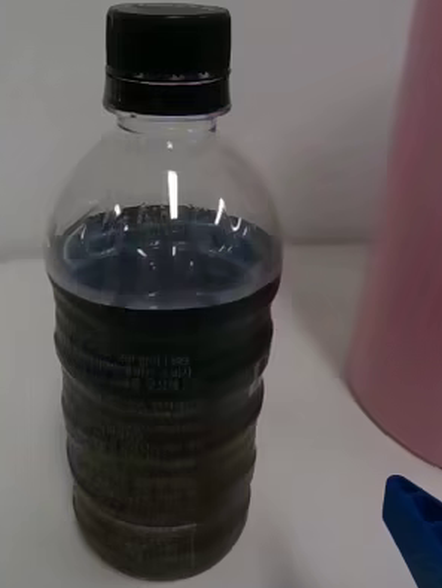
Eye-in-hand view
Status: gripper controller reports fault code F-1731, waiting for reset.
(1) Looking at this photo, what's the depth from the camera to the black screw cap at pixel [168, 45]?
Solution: ~141 mm
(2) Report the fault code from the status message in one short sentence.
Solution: The fault code is F-1731.
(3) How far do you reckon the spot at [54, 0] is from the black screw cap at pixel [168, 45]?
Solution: ~256 mm
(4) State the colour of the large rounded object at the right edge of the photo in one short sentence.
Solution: It is pink.
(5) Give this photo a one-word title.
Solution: Bottle
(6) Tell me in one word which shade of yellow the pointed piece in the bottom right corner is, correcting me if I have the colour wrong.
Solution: Blue
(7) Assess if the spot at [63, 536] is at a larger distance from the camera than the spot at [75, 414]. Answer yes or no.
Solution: yes
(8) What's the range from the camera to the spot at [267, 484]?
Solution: ~257 mm
